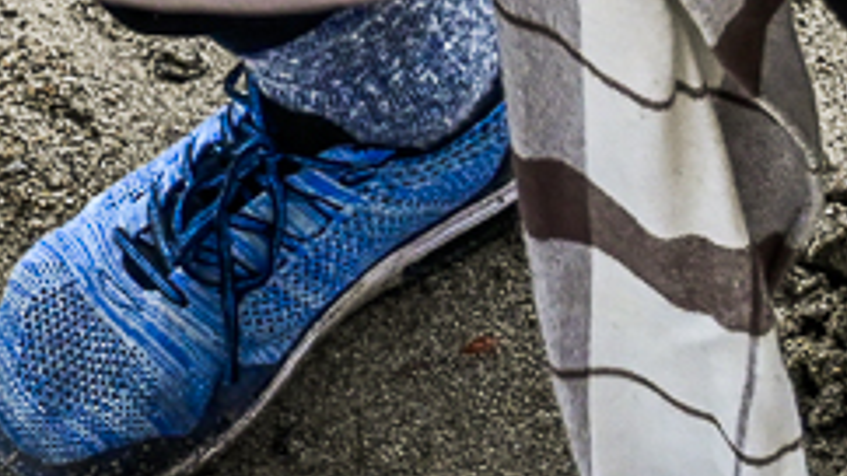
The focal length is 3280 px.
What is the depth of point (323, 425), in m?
1.459
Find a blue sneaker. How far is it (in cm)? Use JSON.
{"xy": [197, 302], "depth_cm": 144.2}
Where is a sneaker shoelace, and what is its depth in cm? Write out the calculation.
Pixel: (215, 215)
Opposite edges: (176, 306), (257, 92)
Size in pixels = √((257 - 176)² + (306 - 92)²) = 229 px
Real size ≈ 10.1 cm
Distance from the camera = focal length · real size / size in pixels = 3280 · 10.1 / 229 = 144.7 cm
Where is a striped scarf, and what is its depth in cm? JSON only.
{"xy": [691, 309], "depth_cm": 117.0}
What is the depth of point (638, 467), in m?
1.226
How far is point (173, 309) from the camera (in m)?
1.429
